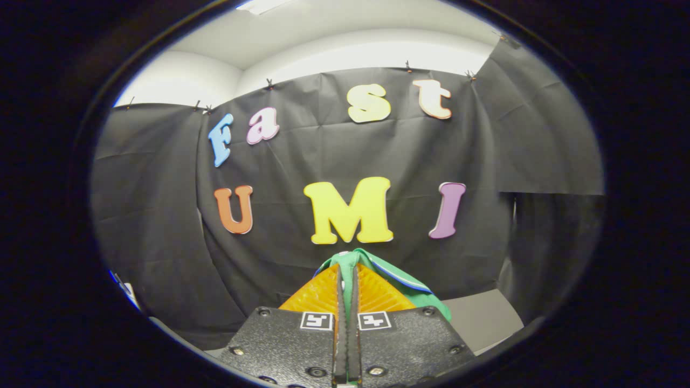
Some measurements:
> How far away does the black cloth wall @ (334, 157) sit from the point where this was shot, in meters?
0.708 meters
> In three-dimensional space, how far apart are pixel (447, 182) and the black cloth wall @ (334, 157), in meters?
0.498 meters
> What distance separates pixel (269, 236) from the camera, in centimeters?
78.3 centimeters
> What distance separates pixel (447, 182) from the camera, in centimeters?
66.0 centimeters
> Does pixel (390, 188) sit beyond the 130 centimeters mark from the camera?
no
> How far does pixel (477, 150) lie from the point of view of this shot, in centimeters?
62.1 centimeters
